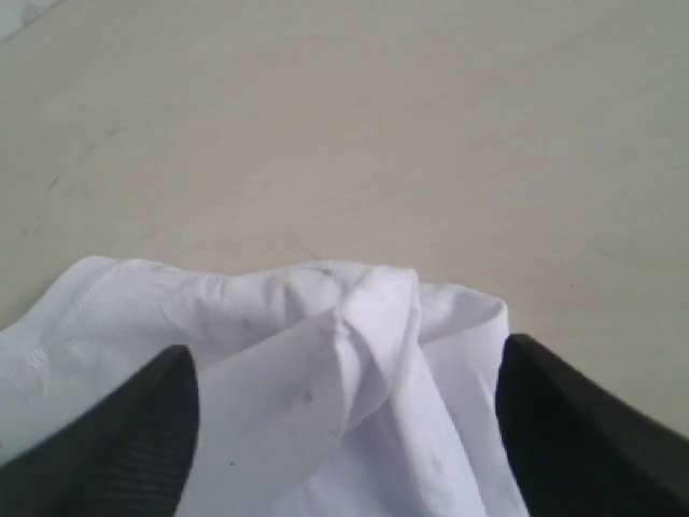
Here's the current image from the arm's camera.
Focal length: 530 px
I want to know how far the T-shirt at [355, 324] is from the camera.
Approximately 16.3 cm.
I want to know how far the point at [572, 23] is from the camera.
Approximately 18.0 cm.
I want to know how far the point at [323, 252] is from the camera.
Approximately 20.8 cm.
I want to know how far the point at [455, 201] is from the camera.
Approximately 18.7 cm.
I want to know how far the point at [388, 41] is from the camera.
Approximately 21.2 cm.
